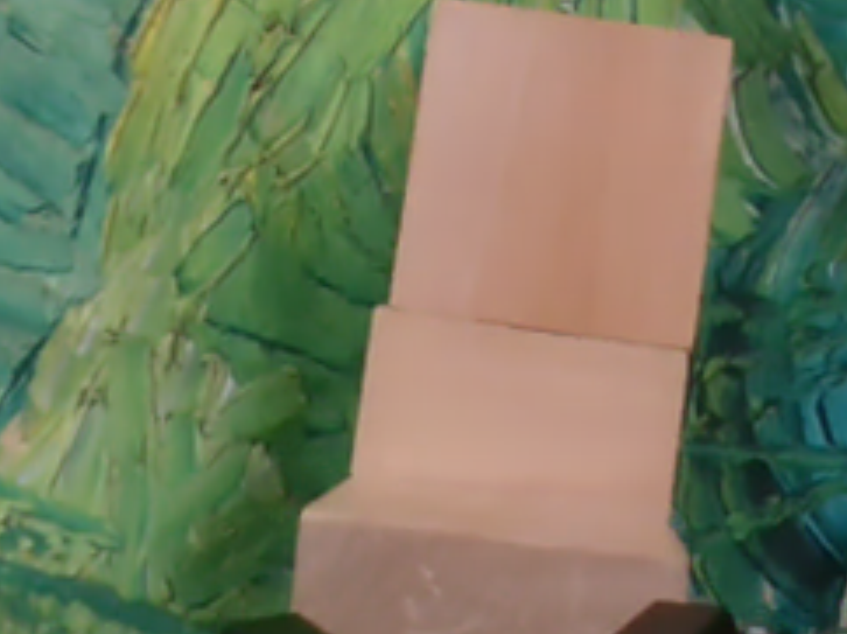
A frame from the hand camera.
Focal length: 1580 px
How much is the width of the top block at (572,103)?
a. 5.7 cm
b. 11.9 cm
a.
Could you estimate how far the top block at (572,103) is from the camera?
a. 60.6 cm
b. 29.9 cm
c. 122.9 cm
b.
